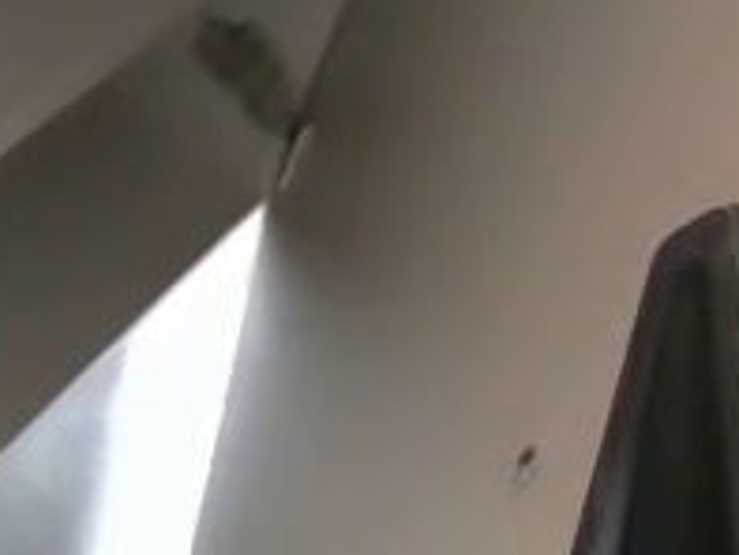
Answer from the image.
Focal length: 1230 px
Find the depth of the surface at <151, 410>.
[1] 146.5 inches [2] 32.8 inches [3] 309.6 inches [4] 69.3 inches
Answer: [2] 32.8 inches
What's the camera depth reading for the surface at <170, 511>?
[1] 15.7 inches [2] 32.0 inches
Answer: [2] 32.0 inches
What's the distance from my viewpoint to the surface at <159, 463>?
[1] 50.1 inches [2] 20.8 inches [3] 32.3 inches
Answer: [3] 32.3 inches
How far away from the viewer does the surface at <110, 541> sit?
[1] 31.0 inches [2] 61.1 inches [3] 120.2 inches [4] 15.8 inches
Answer: [1] 31.0 inches
Estimate depth: the surface at <148, 489>.
[1] 32.0 inches [2] 55.5 inches
Answer: [1] 32.0 inches
I want to know how far the surface at <151, 410> is from the surface at <110, 541>.
[1] 1.6 inches [2] 0.3 inches [3] 3.5 inches [4] 0.7 inches
Answer: [3] 3.5 inches
